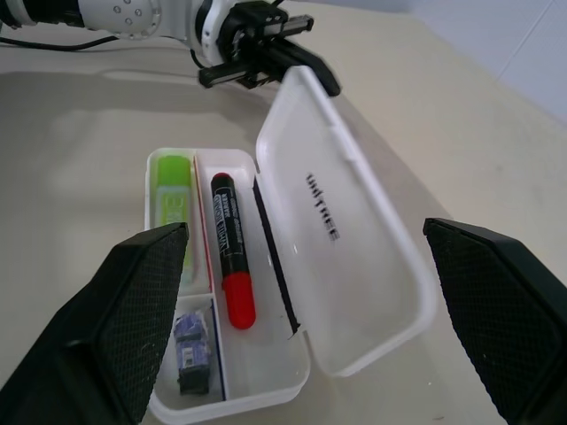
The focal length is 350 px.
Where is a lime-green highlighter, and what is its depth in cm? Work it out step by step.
Position in the image: (174, 167)
Endpoints: (155, 219), (190, 218)
Size in pixels = √((190 − 155)² + (219 − 218)²) = 35 px
Real size ≈ 2.6 cm
Distance from the camera = focal length × real size / size in pixels = 350 × 2.6 / 35 = 26.0 cm
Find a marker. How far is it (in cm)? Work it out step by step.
Position in the image: (236, 282)
Endpoints: (220, 252), (244, 249)
Size in pixels = √((244 − 220)² + (252 − 249)²) = 24 px
Real size ≈ 1.7 cm
Distance from the camera = focal length × real size / size in pixels = 350 × 1.7 / 24 = 24.8 cm
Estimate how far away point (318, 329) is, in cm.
21.1
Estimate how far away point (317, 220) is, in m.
0.234
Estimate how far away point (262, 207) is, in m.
0.286
